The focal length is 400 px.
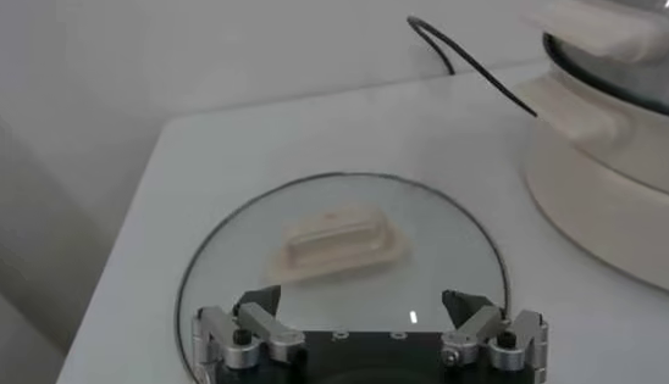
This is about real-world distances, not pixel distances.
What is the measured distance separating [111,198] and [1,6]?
0.296 metres

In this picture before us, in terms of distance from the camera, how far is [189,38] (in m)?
0.547

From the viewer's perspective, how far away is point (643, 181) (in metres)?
0.271

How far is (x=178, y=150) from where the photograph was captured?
53.2 cm

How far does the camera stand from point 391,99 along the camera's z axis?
58.4 cm

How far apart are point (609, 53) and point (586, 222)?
15.1 centimetres

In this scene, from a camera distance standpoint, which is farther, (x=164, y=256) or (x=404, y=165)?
(x=404, y=165)

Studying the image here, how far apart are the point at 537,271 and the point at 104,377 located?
35.3 cm

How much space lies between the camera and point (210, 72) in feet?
1.894

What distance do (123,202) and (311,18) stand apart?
0.431 m

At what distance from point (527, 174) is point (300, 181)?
239 mm

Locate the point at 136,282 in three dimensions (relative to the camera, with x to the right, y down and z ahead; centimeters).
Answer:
(-18.2, 8.3, 36.8)

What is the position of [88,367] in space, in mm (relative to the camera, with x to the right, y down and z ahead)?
(-191, 136, 309)

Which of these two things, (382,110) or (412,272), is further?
(382,110)

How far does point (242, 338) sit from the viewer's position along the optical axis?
0.150 metres

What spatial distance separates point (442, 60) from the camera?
61.9cm

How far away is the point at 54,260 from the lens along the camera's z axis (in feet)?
2.405

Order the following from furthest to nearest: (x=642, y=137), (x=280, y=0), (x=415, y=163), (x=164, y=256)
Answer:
(x=280, y=0) > (x=415, y=163) > (x=164, y=256) > (x=642, y=137)

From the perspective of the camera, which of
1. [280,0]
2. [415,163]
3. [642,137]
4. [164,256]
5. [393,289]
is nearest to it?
[642,137]

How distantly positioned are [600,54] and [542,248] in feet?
0.591

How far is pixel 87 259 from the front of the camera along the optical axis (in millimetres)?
744

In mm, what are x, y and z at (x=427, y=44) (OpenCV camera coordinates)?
(140, -221, 602)
